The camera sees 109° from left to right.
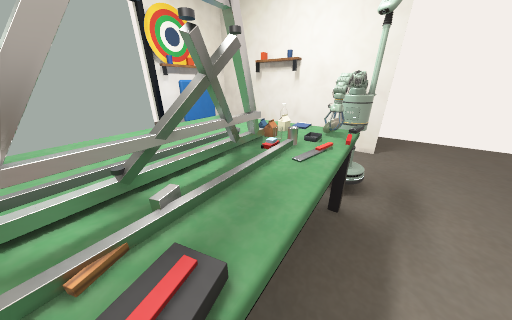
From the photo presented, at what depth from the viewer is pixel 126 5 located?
2773 millimetres

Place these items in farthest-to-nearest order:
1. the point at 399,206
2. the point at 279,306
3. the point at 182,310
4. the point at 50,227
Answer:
the point at 399,206 → the point at 279,306 → the point at 50,227 → the point at 182,310

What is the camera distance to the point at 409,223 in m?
1.627

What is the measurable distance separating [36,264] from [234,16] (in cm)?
97.6

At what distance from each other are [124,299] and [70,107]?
3341 mm

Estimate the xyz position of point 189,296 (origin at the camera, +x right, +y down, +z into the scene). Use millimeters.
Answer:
(-113, 232, 313)

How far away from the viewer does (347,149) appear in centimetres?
113.4

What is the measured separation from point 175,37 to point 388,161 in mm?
4107

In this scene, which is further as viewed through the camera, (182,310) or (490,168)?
(490,168)

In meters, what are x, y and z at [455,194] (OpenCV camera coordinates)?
(2.210, 0.382, 2.038)

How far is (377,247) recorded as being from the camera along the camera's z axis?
1.395 metres

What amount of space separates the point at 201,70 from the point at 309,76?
10.580 feet

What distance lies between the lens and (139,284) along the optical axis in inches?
13.09

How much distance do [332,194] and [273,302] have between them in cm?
103.5

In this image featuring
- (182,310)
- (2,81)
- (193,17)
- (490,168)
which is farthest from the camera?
(490,168)

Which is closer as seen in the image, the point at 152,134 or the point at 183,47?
the point at 152,134

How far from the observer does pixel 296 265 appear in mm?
1262

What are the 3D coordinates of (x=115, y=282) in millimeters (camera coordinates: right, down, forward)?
(-291, 254, 381)

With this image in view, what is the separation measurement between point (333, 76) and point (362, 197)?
217.1 centimetres

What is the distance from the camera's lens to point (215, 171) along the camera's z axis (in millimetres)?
852

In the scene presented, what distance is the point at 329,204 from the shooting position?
5.819 ft

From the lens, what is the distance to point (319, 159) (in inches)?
38.43

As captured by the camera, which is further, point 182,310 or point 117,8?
point 117,8
